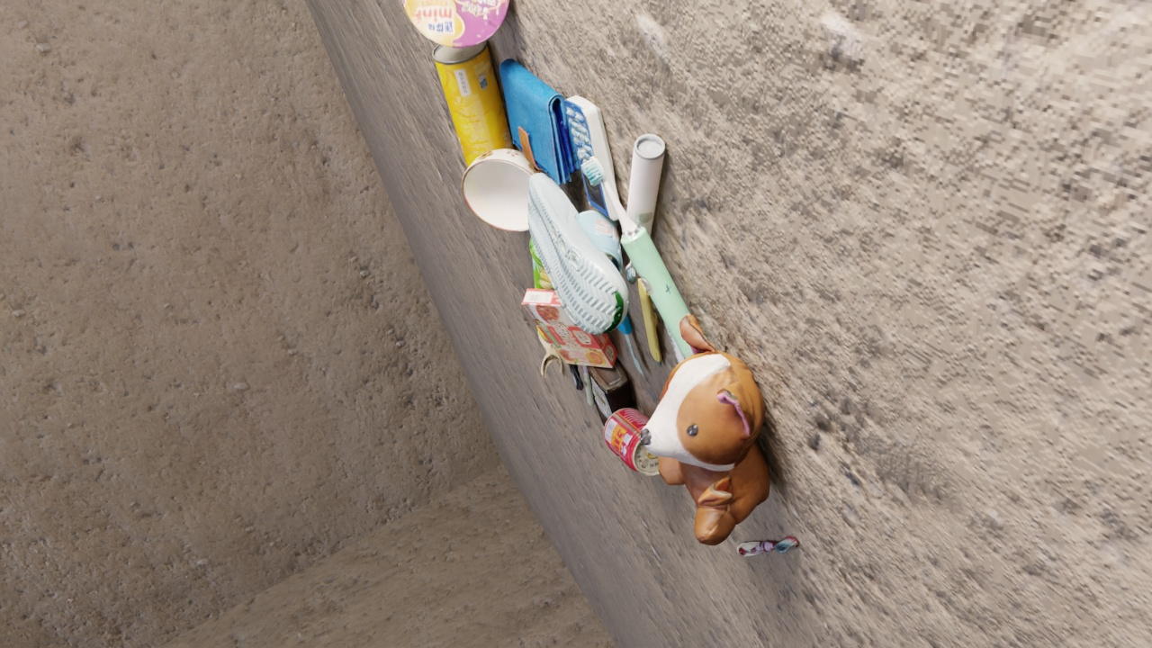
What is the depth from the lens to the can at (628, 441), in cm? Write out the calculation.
Opposite edges: (630, 408), (646, 475)
Physical span across the view ≈ 9.2 cm
Span in pixels = √((646 - 630)² + (475 - 408)²) = 69 px
Focal length ≈ 830 px
Depth = focal length × physical span / span in pixels = 830 × 9.2 / 69 = 110.7 cm
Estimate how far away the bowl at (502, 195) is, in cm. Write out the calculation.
Opposite edges: (505, 148), (505, 231)
Physical span across the view ≈ 10.6 cm
Span in pixels = 231 - 148 = 83 px
Depth = focal length × physical span / span in pixels = 830 × 10.6 / 83 = 106.0 cm
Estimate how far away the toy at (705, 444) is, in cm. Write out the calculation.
Opposite edges: (689, 315), (717, 544)
Physical span across the view ≈ 21.4 cm
Span in pixels = √((717 - 689)² + (544 - 315)²) = 231 px
Depth = focal length × physical span / span in pixels = 830 × 21.4 / 231 = 76.9 cm
